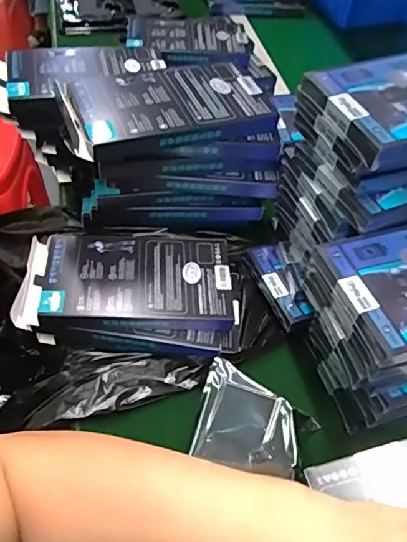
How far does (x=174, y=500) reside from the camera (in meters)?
0.269

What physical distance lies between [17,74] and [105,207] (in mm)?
170

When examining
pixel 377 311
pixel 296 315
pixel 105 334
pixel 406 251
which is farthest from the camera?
pixel 296 315

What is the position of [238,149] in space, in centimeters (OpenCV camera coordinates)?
(2.8, -10.5, 44.7)

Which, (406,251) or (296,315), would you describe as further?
(296,315)

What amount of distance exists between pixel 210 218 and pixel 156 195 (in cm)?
6.1

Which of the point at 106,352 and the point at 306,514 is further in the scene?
the point at 106,352

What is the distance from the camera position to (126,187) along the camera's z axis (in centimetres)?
45.9

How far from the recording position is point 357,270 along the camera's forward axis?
346mm

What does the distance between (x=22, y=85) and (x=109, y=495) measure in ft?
1.319

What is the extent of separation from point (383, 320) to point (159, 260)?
0.665 ft

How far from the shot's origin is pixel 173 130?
40.6 cm

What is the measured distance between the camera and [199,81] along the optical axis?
1.523ft

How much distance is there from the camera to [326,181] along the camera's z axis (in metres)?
0.394

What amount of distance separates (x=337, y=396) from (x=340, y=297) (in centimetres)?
11.8

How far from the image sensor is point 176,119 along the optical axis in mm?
420

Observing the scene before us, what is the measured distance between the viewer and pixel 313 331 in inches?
16.71

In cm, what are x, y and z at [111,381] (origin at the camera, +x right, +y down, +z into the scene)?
(-7.8, 9.5, 39.7)

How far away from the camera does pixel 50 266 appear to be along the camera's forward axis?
42.7 centimetres

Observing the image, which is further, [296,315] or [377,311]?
[296,315]

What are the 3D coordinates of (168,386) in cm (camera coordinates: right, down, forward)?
(-3.1, 10.1, 40.8)

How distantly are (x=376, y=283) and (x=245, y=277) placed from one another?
174 mm

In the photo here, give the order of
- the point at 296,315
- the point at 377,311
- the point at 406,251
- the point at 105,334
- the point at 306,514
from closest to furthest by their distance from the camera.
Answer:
the point at 306,514
the point at 377,311
the point at 406,251
the point at 105,334
the point at 296,315
